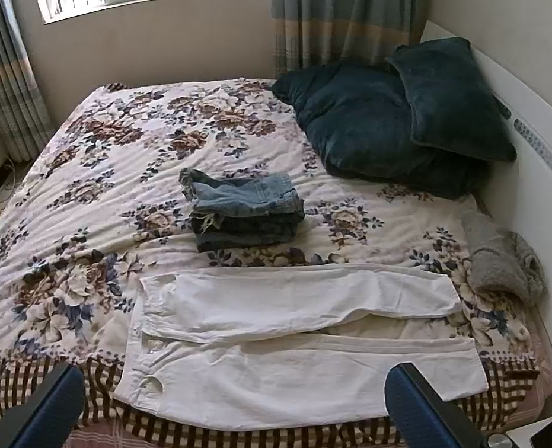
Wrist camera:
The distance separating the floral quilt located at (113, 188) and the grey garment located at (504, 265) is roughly 1340 millimeters.
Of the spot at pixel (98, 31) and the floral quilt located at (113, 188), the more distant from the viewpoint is the spot at pixel (98, 31).
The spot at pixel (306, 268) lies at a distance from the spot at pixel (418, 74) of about 963 millimeters.
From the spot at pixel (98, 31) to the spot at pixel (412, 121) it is 1873 millimeters.
